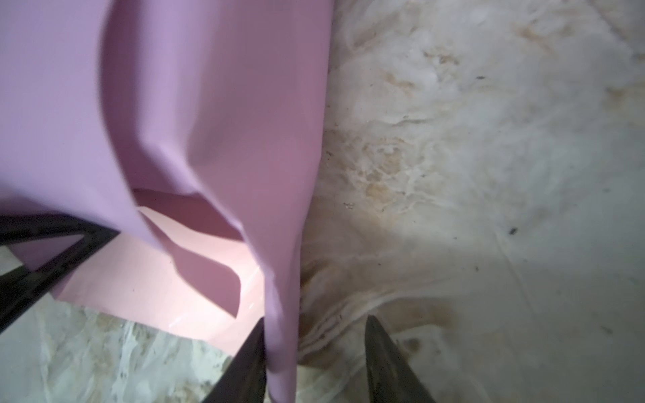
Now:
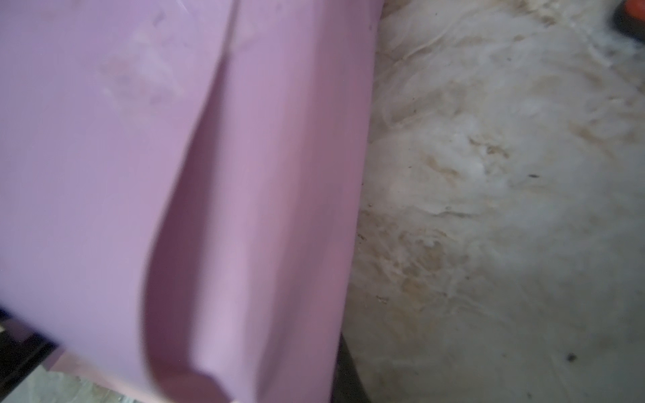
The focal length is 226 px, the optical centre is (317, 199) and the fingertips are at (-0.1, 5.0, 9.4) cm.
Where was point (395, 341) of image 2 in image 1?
[361, 240]
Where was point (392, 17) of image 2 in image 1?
out of view
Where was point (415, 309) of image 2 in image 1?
[378, 209]
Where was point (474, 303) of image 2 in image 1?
[429, 197]
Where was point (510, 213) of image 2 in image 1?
[460, 113]
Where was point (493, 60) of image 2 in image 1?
out of view
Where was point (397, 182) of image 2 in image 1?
[360, 100]
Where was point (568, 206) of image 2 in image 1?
[510, 100]
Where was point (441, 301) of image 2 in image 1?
[400, 199]
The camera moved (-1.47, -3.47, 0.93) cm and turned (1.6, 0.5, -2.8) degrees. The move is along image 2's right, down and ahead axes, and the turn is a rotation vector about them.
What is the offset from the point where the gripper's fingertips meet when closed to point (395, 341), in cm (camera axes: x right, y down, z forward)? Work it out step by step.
In image 1: (361, 240)
Lens distortion: small
Corrected for the turn = (361, 240) rotated by (-1.6, -0.5, 2.8) degrees = (357, 249)
Parallax in y = 249 - 341 = -92 px
Pixels from centre = 249 - 199 = 50 px
Depth = (focal length * move down - pixels from centre * move ahead) / parallax = (226 * (-3.47) - 50 * 0.93) / (-92) = (-784.22 - 46.5) / (-92) = -830.72 / (-92) = 9.0 cm
Right of the camera ≈ 3.1 cm
Down from the camera ≈ 5.3 cm
From the fingertips = (right, down, depth) - fingertips = (3.1, 5.3, 9.0) - (-0.1, 5.0, 9.4) = (3.2, 0.3, -0.4) cm
Between the fingers? maybe
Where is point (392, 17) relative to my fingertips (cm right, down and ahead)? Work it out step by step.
In image 1: out of view, so can't triangulate
Depth by eye ≈ 11.9 cm
Right of the camera ≈ 3.9 cm
Down from the camera ≈ -9.0 cm
From the fingertips = (right, down, depth) - fingertips = (3.9, -9.0, 11.9) - (-0.1, 5.0, 9.4) = (4.0, -14.0, 2.5) cm
Between the fingers? no
